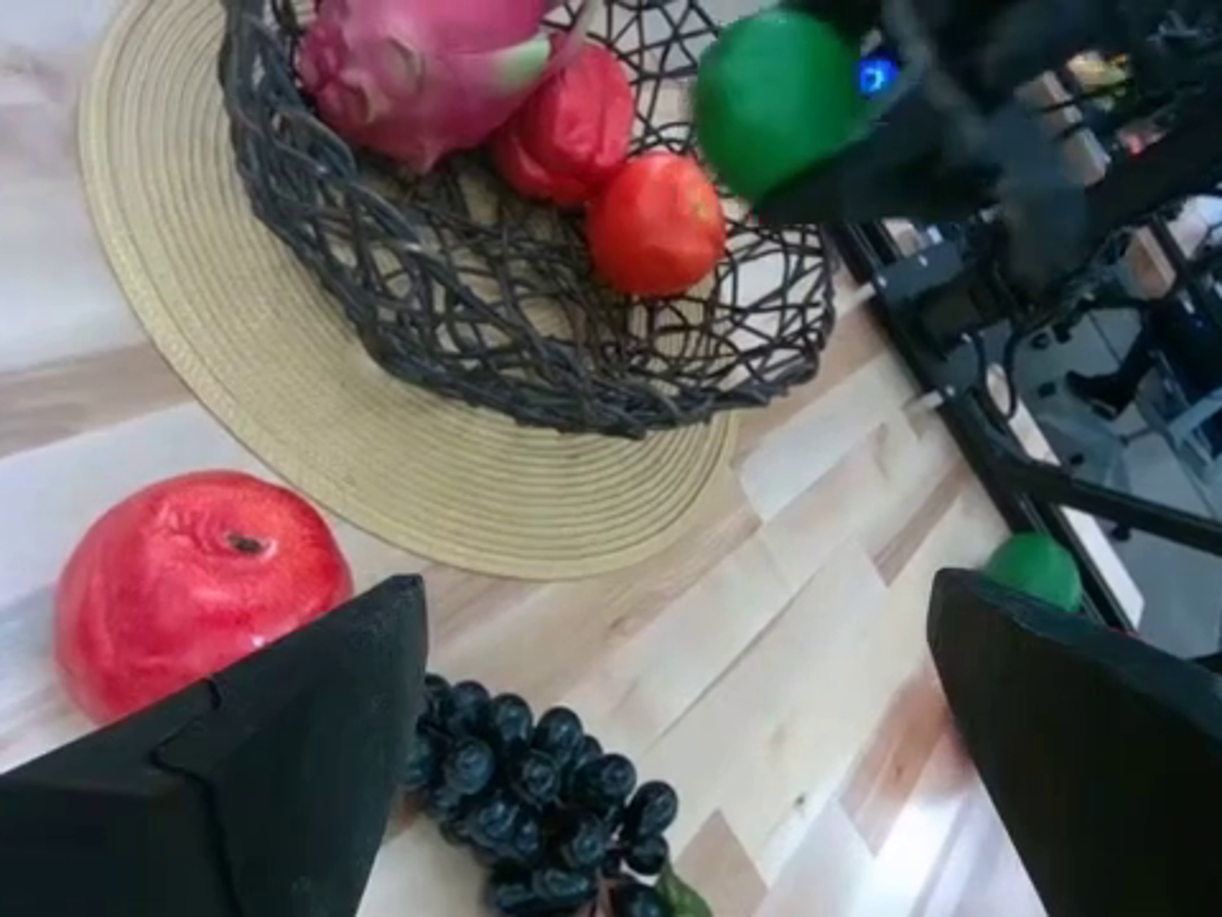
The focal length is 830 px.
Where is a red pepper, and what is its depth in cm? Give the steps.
Location: (563, 136)
Endpoints: (517, 189), (627, 79)
Size in pixels = √((627 − 517)² + (189 − 79)²) = 156 px
True size ≈ 8.0 cm
Distance = focal length × true size / size in pixels = 830 × 8.0 / 156 = 42.6 cm
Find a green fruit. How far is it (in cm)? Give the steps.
Location: (780, 105)
Endpoints: (700, 139), (852, 46)
Size in pixels = √((852 − 700)² + (139 − 46)²) = 178 px
True size ≈ 6.3 cm
Distance = focal length × true size / size in pixels = 830 × 6.3 / 178 = 29.4 cm
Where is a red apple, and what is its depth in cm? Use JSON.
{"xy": [207, 564], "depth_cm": 21.8}
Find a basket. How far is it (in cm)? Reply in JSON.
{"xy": [451, 291], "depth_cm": 26.6}
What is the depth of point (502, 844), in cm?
28.2
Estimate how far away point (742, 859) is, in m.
0.390
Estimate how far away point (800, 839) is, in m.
0.418
